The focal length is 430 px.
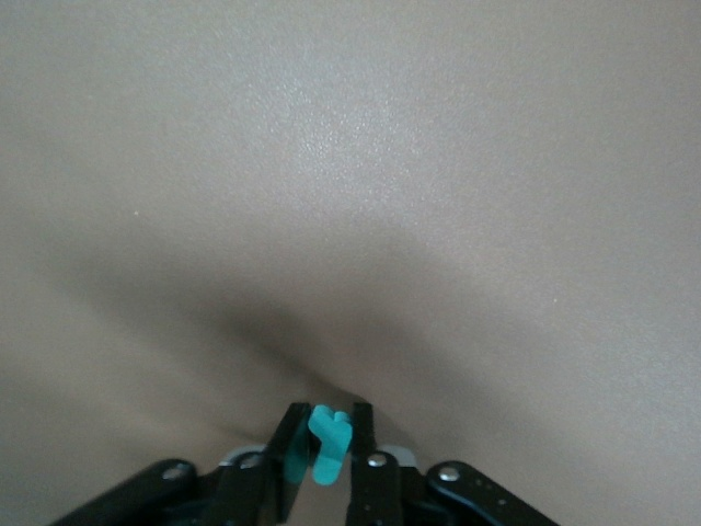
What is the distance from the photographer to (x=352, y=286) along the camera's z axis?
0.152 meters

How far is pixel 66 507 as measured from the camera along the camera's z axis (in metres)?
0.157

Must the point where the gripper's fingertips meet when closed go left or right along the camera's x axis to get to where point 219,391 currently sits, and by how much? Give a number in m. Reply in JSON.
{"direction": "left", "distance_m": 0.039}

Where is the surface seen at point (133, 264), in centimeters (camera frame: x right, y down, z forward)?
(-7.8, -0.1, 14.8)

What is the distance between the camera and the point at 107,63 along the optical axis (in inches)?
5.54

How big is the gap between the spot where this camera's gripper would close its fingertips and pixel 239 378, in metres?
0.040

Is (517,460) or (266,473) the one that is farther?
(517,460)

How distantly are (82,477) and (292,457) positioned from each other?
0.086m

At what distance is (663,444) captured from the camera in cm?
16.2

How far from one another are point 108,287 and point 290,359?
0.069 meters

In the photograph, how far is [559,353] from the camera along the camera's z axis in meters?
0.157

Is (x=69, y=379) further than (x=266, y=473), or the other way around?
(x=69, y=379)

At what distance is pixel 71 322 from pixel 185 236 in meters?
0.052

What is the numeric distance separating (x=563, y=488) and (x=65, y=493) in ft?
0.620

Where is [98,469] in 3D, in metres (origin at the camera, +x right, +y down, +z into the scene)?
(-0.095, 0.075, 0.156)

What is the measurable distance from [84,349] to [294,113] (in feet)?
0.367

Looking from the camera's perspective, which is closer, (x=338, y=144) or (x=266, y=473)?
(x=266, y=473)

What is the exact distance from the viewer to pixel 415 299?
0.153 m

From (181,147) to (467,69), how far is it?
0.101 m

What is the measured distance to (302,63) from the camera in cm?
14.3

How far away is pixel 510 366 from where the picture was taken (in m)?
0.157

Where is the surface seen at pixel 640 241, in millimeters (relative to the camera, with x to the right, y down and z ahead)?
(104, -10, 153)

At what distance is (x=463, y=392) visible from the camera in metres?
0.157

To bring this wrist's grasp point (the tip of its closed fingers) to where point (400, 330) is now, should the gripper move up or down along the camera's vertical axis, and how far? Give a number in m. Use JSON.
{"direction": "up", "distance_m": 0.040}

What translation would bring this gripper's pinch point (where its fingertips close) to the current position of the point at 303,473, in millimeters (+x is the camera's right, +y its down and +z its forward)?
(-8, 11, -13)
